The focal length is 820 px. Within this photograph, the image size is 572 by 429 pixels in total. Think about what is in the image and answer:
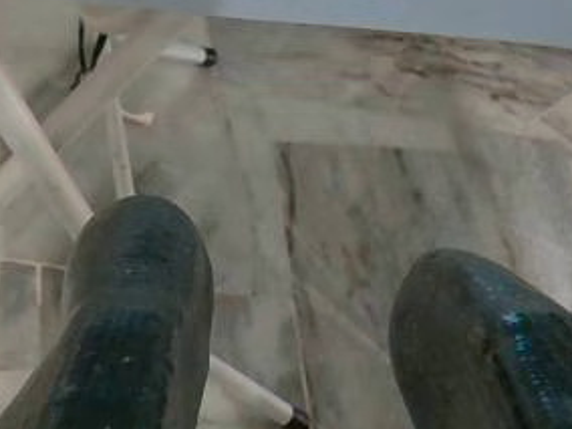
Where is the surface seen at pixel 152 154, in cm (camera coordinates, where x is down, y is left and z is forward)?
(-7.9, 17.6, 107.2)

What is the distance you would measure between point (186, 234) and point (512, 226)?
119.7 cm

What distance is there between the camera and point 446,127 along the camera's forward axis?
1.325 metres

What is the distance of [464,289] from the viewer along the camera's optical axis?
85mm

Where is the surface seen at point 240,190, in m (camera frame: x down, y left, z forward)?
(-0.032, 0.061, 1.096)

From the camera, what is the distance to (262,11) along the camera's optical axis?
0.204m

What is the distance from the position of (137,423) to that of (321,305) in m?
0.982

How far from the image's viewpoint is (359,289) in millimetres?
1079

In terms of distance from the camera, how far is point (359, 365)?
1012 millimetres

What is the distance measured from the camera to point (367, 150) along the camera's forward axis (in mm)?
1229

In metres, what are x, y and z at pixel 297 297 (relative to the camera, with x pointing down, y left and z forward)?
(0.104, -0.013, 1.033)

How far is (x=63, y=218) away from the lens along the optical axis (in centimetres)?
61.9

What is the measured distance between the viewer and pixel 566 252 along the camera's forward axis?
126.8cm

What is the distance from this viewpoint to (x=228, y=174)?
1.104 metres
